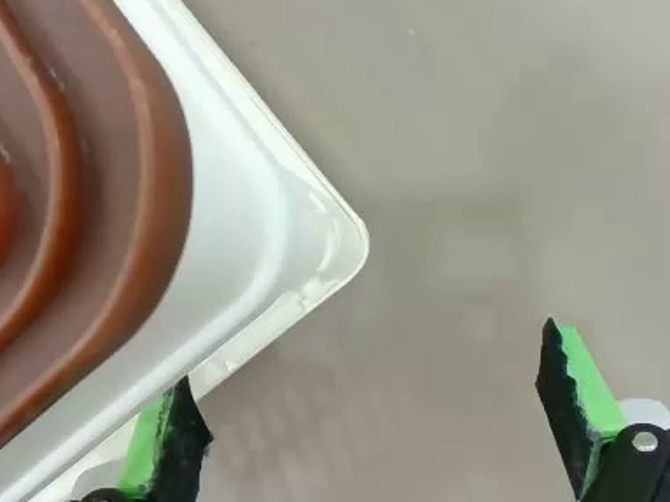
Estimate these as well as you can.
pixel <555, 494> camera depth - 23.3 cm
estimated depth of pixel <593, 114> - 23.3 cm
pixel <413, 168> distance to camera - 24.2 cm
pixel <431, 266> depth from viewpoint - 24.1 cm
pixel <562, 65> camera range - 23.5 cm
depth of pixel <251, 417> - 25.0 cm
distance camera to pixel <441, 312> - 24.0 cm
